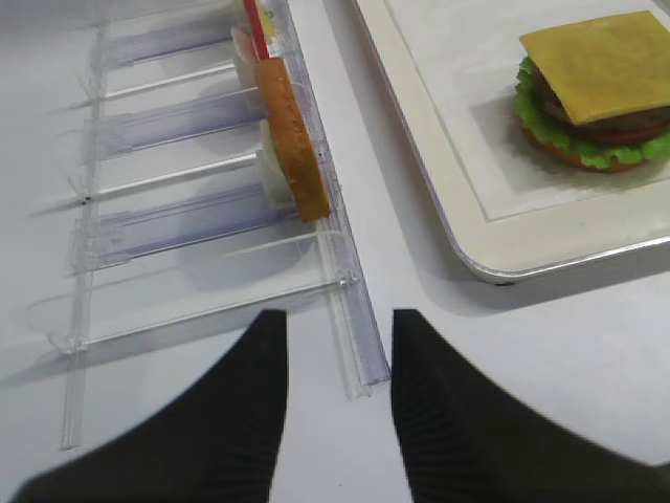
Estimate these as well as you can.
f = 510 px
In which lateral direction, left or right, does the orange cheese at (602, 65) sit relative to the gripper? Right
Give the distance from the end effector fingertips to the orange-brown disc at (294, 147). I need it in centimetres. About 16.1 centimetres
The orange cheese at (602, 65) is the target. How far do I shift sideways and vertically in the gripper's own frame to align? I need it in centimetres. Right 16.5 centimetres; up 4.7 centimetres
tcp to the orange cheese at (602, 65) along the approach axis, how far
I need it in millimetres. About 230 millimetres
